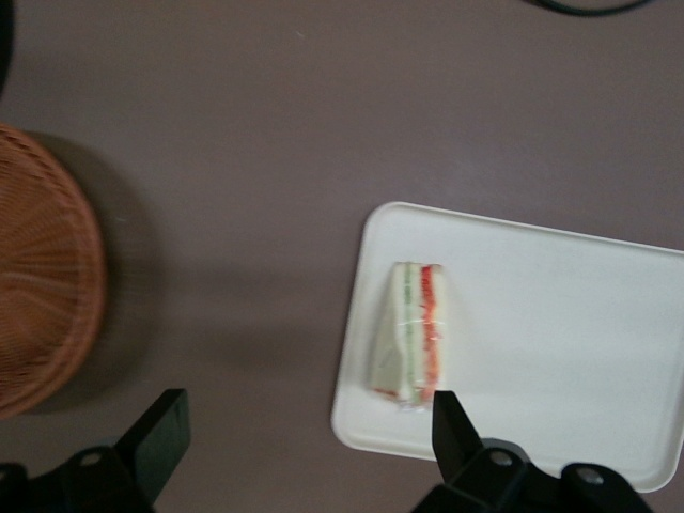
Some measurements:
> Note to self: check how much farther the point at 228,331 is from the camera than the point at 162,464.
A. 31.2 cm
B. 8.7 cm
C. 16.5 cm
D. 4.6 cm
A
> Need depth of the point at 418,152 from the camera.
A. 87.2 cm
B. 42.3 cm
C. 179.9 cm
D. 20.5 cm
B
> How far into the scene is the point at 636,363, counting from the camera?
A. 93.5 cm
B. 44.1 cm
C. 198.0 cm
B
> Looking at this photo, what's the depth of the point at 335,46?
A. 80.7 cm
B. 41.4 cm
B
